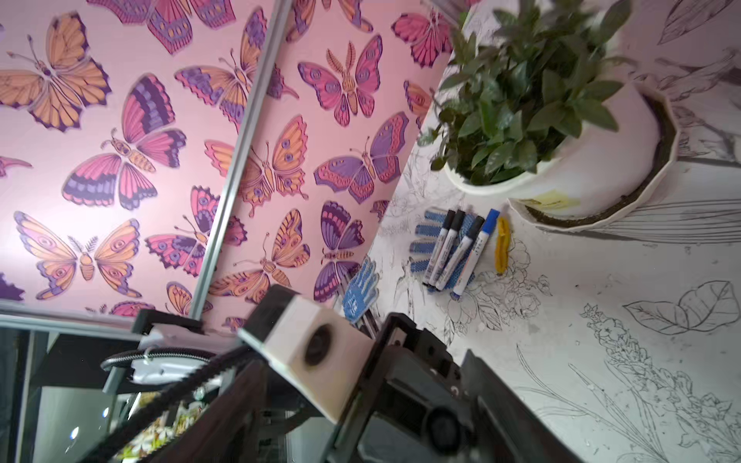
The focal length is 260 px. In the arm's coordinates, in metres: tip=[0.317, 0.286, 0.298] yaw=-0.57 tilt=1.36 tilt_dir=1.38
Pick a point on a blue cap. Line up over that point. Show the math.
Blue cap: at (490, 224)
Spot straight below the gripper: (672, 410)
Offset right in the image: about -0.072 m
Offset up in the image: about 0.219 m
Image right, in the arm's axes = (cos(yaw), sin(yaw)) = (cos(-0.57), sin(-0.57)) = (0.842, -0.540)
Image up, in the arm's axes = (-sin(yaw), cos(yaw)) = (0.540, 0.842)
Move = offset right * image right + offset up * image up = -0.072 * (0.842, -0.540) + 0.219 * (0.540, 0.842) = (0.058, 0.223) m
Target = tip + move = (0.317, 0.286) + (0.058, 0.223) = (0.375, 0.509) m
Distance to move = sqrt(0.058^2 + 0.223^2) = 0.230 m
Lined up to begin with (within 0.02 m)? 0.230 >= 0.02, so no
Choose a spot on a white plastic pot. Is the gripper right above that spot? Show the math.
White plastic pot: at (600, 164)
Spot straight below the gripper: (672, 410)
Offset right in the image: about 0.070 m, ignoring height (the point only appears left of the landing spot because of the viewpoint)
Offset up in the image: about 0.156 m
Image right, in the arm's axes = (cos(yaw), sin(yaw)) = (cos(-0.57), sin(-0.57)) = (0.842, -0.540)
Image up, in the arm's axes = (-sin(yaw), cos(yaw)) = (0.540, 0.842)
Move = offset right * image right + offset up * image up = 0.070 * (0.842, -0.540) + 0.156 * (0.540, 0.842) = (0.143, 0.094) m
Target = tip + move = (0.317, 0.286) + (0.143, 0.094) = (0.460, 0.380) m
Distance to move = sqrt(0.143^2 + 0.094^2) = 0.171 m
Lined up (within 0.02 m)? 0.171 >= 0.02, so no
